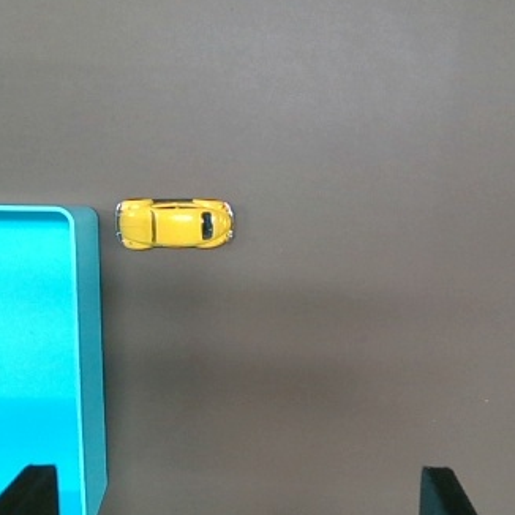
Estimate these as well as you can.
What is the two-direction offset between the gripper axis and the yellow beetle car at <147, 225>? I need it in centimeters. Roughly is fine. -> 11 to the left, 5 up
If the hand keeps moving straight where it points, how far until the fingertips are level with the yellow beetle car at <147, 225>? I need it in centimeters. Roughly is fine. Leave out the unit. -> 41
